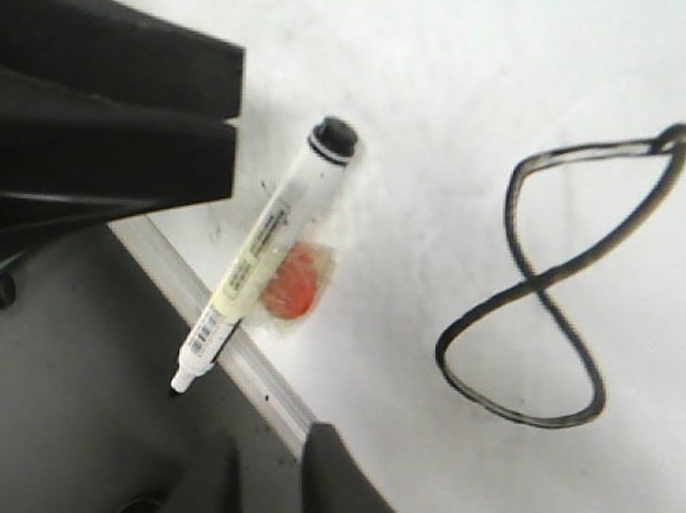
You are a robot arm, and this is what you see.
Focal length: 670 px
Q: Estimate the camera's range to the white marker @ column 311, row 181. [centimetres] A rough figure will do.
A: 22 cm.
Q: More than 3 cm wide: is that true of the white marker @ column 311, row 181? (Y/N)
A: N.
